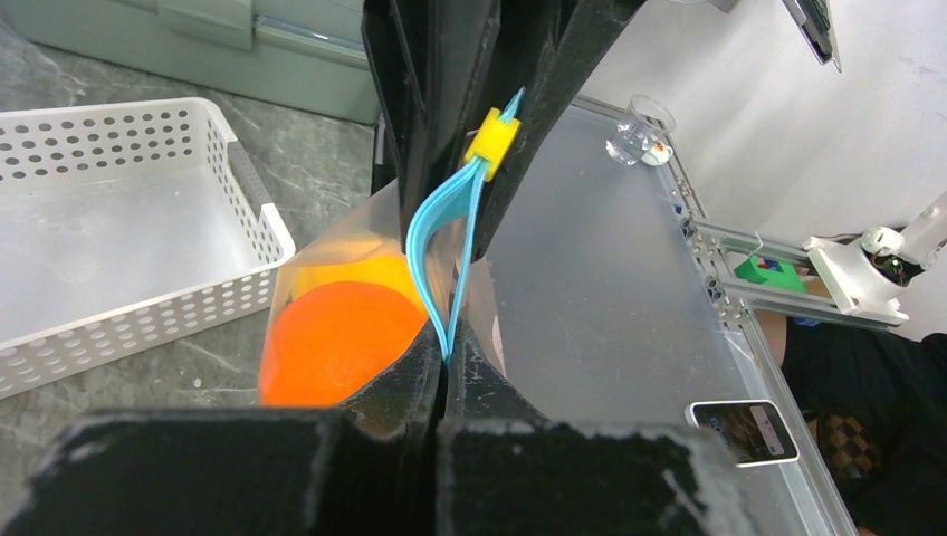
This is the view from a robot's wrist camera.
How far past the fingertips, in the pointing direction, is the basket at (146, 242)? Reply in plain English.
Looks like 21.7cm.
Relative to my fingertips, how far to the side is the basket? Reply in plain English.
For the basket: 29.9cm to the left.
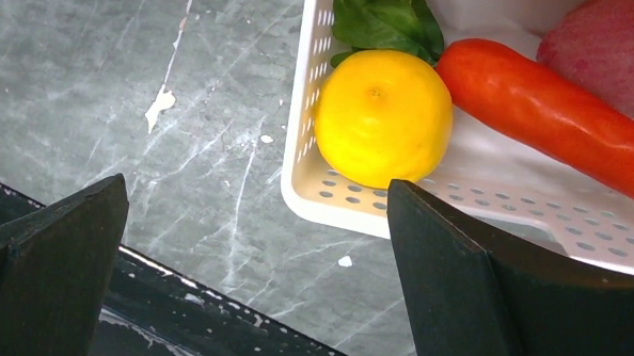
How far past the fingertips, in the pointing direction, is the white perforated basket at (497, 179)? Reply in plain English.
Looks like 8.5cm.
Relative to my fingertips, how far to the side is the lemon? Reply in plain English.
For the lemon: 6.0cm to the right.
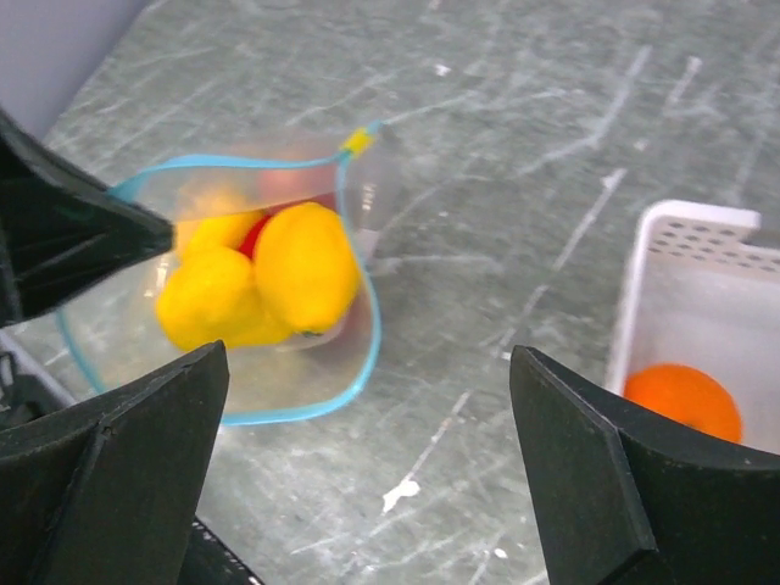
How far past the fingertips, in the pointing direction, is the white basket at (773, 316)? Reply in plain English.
Looks like 14.7cm.
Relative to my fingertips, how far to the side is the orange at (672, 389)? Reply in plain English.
For the orange at (672, 389): 17.8cm to the right.
